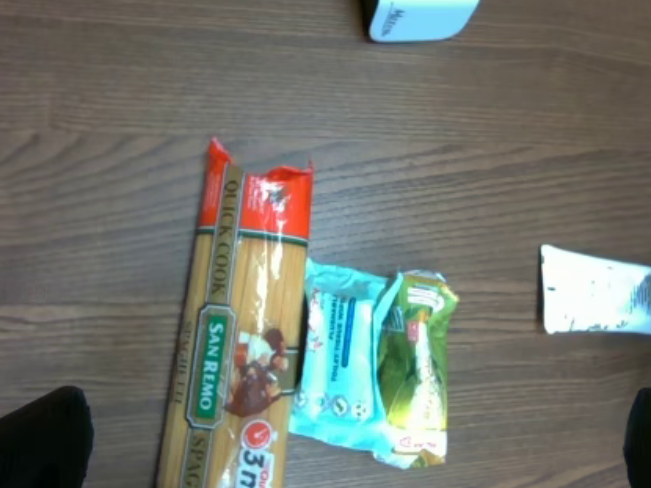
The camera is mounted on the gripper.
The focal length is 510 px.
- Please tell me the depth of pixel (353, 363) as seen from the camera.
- Around 0.359 metres.
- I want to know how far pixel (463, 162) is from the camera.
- Around 0.443 metres.
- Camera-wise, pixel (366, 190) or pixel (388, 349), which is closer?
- Pixel (388, 349).
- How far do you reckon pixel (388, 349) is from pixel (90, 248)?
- Around 0.224 metres.
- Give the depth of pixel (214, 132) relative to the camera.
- Around 0.401 metres.
